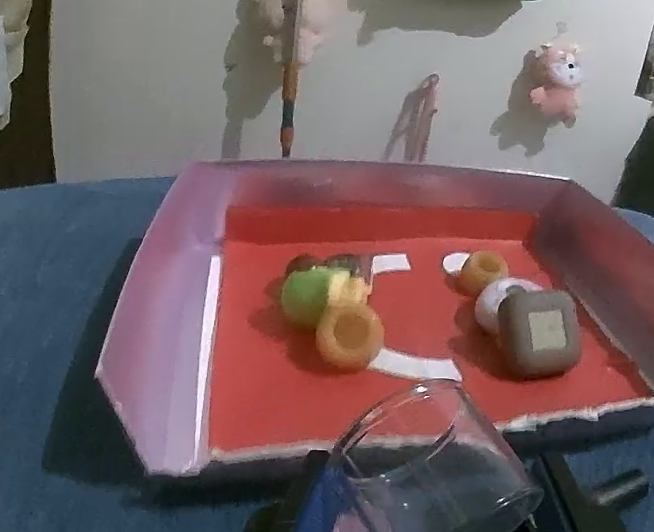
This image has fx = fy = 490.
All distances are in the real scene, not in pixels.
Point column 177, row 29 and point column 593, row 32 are 1177 mm apart.
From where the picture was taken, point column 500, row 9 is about 1180 mm away.
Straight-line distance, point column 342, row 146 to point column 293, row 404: 1204 mm.
